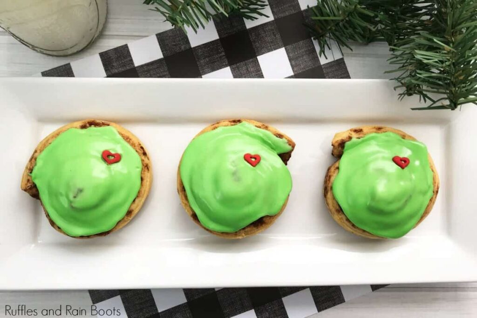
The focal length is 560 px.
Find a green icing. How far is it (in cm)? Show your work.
Pixel: (234, 176)
Edge pixels: (188, 200), (290, 147)
Size in pixels = sqrt((290 - 188)**2 + (200 - 147)**2) = 115 px
True size ~ 7.3 cm
Distance = focal length * true size / size in pixels = 560 * 7.3 / 115 = 35.5 cm
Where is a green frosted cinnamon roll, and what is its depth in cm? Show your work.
Pixel: (89, 178)
Edge pixels: (21, 186), (150, 169)
Size in pixels = sqrt((150 - 21)**2 + (186 - 169)**2) = 130 px
True size ~ 8.2 cm
Distance = focal length * true size / size in pixels = 560 * 8.2 / 130 = 35.3 cm
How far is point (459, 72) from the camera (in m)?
0.324
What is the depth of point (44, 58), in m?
0.401
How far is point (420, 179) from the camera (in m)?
0.357
